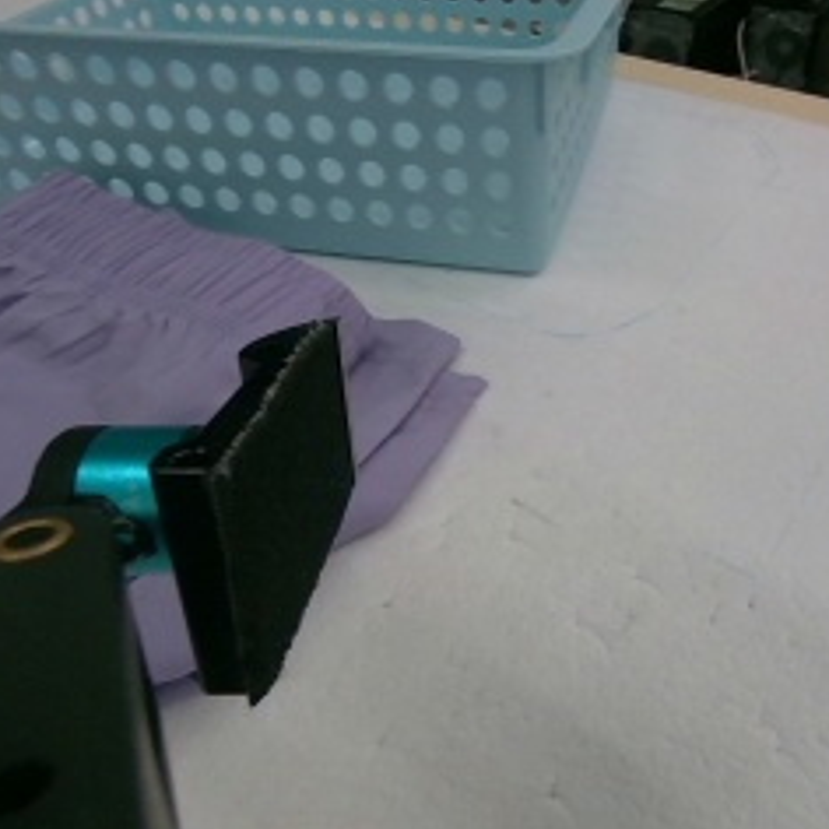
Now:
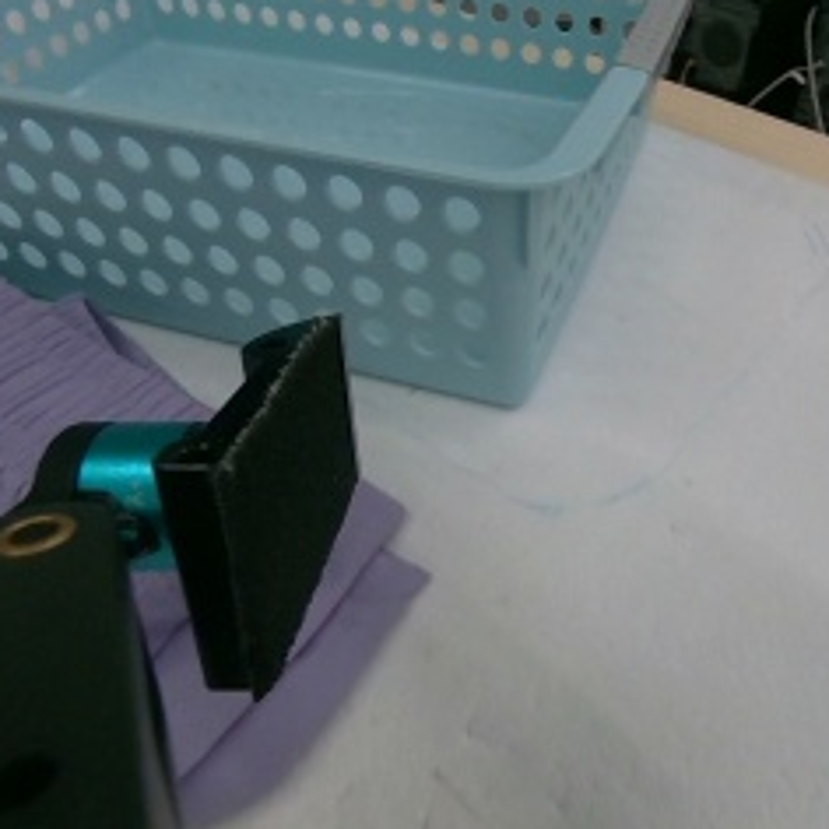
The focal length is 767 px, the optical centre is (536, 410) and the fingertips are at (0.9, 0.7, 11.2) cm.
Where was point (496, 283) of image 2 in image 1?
[519, 152]
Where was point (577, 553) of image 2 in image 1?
[601, 360]
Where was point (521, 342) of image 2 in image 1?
[539, 210]
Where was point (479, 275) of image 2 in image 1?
[506, 147]
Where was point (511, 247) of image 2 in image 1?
[530, 116]
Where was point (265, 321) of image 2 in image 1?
[322, 224]
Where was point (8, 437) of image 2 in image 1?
[143, 296]
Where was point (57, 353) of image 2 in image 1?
[169, 238]
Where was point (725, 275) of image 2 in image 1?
[692, 176]
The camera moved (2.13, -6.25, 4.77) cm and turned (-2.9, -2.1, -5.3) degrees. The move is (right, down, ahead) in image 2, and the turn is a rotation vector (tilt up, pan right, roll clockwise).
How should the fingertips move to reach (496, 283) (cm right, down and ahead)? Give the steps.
Match in image 1: (519, 152)
Lens distortion: small
Without the rotation = (519, 152) rotated by (2.9, 2.1, 5.3) degrees = (573, 109)
Parallax in y = 109 - 283 = -174 px
Pixels from centre = 109 - 410 = -301 px
Depth = (focal length · move down - pixels from centre · move ahead) / parallax = (767 · (-6.25) - (-301) · 4.77) / (-174) = (-4793.75 - (-1435.77)) / (-174) = -3357.98 / (-174) = 19.3 cm
Right of the camera = (x - centre x) · depth / focal length = (496 - 536) · 19.3 / 767 = -1.0 cm
Down from the camera = (y - centre y) · depth / focal length = (283 - 410) · 19.3 / 767 = -3.2 cm
Offset = (right, down, depth) - fingertips = (-1.0, -3.2, 19.3) - (0.9, 0.7, 11.2) = (-1.9, -3.9, 8.1) cm
Would closing now pinch that exact spot? no
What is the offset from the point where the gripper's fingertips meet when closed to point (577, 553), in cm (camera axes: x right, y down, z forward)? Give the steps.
Match in image 1: (601, 360)
Lens distortion: small
Without the rotation = (601, 360) rotated by (2.9, 2.1, 5.3) degrees = (636, 328)
Parallax in y = 328 - 553 = -225 px
Pixels from centre = 328 - 410 = -82 px
Depth = (focal length · move down - pixels from centre · move ahead) / parallax = (767 · (-6.25) - (-82) · 4.77) / (-225) = (-4793.75 - (-391.14)) / (-225) = -4402.61 / (-225) = 19.6 cm
Right of the camera = (x - centre x) · depth / focal length = (577 - 536) · 19.6 / 767 = 1.0 cm
Down from the camera = (y - centre y) · depth / focal length = (553 - 410) · 19.6 / 767 = 3.7 cm
Offset = (right, down, depth) - fingertips = (1.0, 3.7, 19.6) - (0.9, 0.7, 11.2) = (0.1, 3.0, 8.4) cm
Would closing now pinch that exact spot? no
